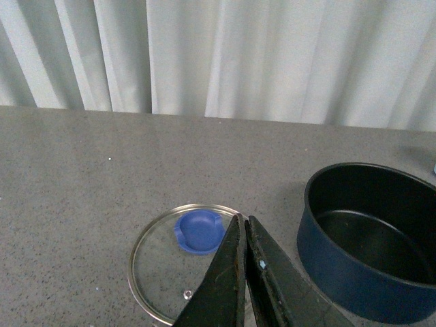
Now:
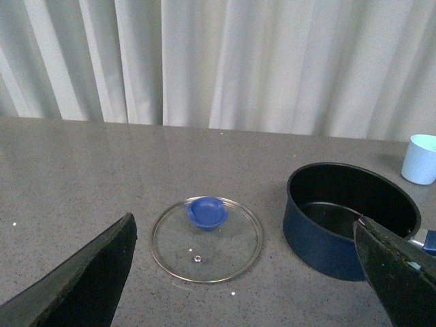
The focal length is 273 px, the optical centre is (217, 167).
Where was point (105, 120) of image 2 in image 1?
[85, 108]
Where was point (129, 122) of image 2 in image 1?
[113, 109]
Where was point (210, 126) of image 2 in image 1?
[206, 113]
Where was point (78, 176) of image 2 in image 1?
[46, 177]
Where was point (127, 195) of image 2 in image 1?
[104, 202]
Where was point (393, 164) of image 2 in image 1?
[422, 159]
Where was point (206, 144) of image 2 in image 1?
[201, 136]
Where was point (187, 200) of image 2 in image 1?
[176, 209]
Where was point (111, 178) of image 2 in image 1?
[86, 179]
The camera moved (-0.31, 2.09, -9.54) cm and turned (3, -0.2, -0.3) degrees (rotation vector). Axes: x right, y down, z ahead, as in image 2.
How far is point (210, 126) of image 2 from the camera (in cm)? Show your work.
In image 1: (206, 113)
Lens distortion: small
With the camera's turn undone = (206, 113) rotated by (-3, 0.2, 0.3) degrees = (207, 128)
Disparity in x = 207 − 210 = -3 px, too small to triangulate
Estimated depth ≈ 75.6 cm
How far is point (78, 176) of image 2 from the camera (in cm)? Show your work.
In image 1: (46, 177)
Lens distortion: small
With the camera's turn undone = (46, 177) rotated by (-3, 0.2, 0.3) degrees = (47, 190)
Disparity in x = 47 − 78 = -31 px
Pixels from centre = 47 − 217 = -170 px
Depth = (focal length × move right − pixels from centre × move ahead) ÷ disparity = (273 × (-0.31) − (-170) × (-9.54)) ÷ (-31) = (-84.63 − 1621.8) ÷ (-31) = -1706.43 ÷ (-31) = 55.0 cm
